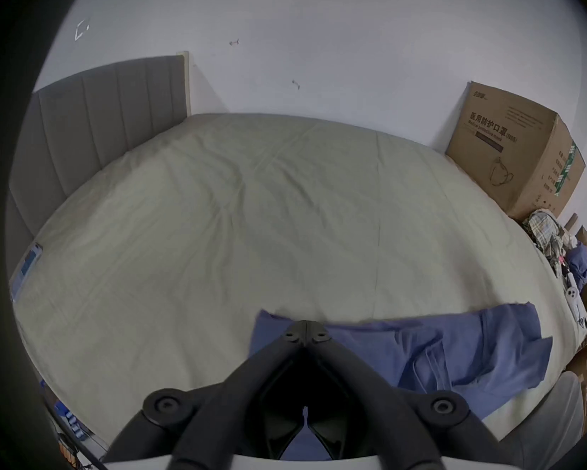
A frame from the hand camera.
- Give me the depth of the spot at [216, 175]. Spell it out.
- Forty centimetres.
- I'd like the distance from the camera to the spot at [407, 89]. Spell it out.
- Seventy-three centimetres.
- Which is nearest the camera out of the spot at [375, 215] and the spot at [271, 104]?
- The spot at [375, 215].
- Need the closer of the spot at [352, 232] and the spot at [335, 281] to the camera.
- The spot at [335, 281].
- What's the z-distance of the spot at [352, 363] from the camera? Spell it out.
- Seven centimetres.
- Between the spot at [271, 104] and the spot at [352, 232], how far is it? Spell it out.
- Ninety-one centimetres.
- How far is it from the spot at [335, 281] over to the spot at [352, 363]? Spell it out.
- Eighteen centimetres.
